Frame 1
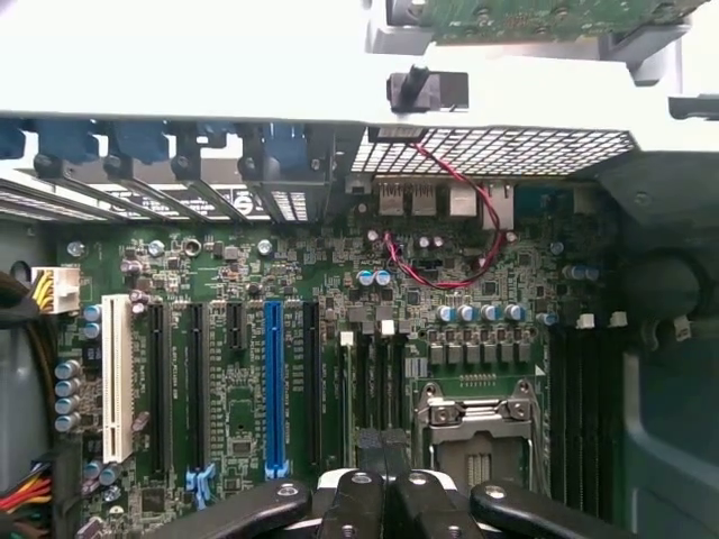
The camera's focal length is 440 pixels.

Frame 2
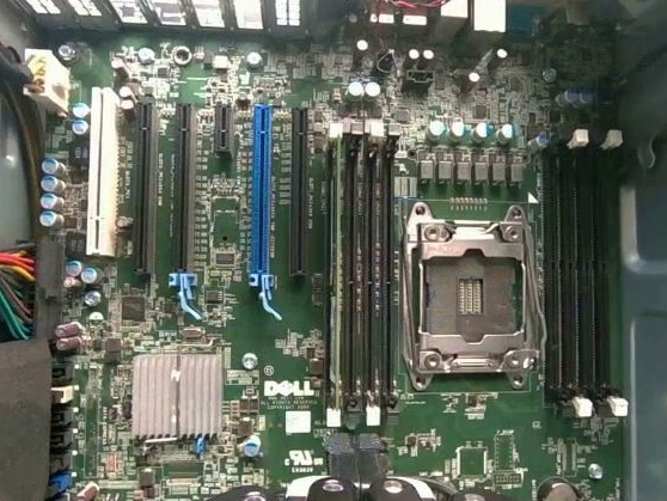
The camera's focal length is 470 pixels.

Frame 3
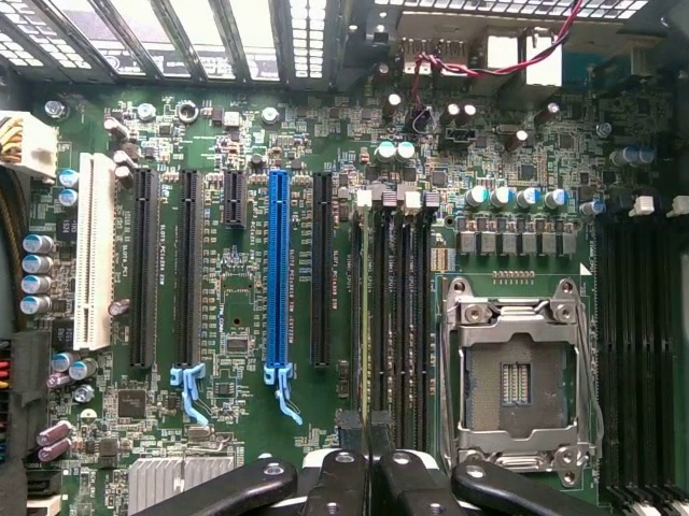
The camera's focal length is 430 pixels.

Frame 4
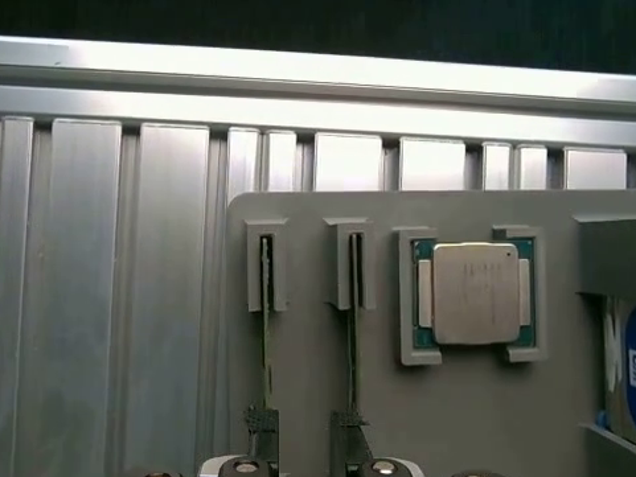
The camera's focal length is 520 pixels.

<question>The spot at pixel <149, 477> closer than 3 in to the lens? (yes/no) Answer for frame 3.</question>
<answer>no</answer>
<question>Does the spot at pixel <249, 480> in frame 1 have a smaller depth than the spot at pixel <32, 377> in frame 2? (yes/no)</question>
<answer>no</answer>
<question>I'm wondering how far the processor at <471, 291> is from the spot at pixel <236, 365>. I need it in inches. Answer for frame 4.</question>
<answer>4.2</answer>
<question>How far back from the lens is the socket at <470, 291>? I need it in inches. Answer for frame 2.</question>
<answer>10.5</answer>
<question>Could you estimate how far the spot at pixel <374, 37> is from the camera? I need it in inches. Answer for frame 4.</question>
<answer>44.4</answer>
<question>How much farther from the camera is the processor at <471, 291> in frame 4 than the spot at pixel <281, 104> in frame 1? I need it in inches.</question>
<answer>5.0</answer>
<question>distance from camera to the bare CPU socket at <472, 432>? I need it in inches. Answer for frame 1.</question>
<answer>9.9</answer>
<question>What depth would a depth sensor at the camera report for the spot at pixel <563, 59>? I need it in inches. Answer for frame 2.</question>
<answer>11.3</answer>
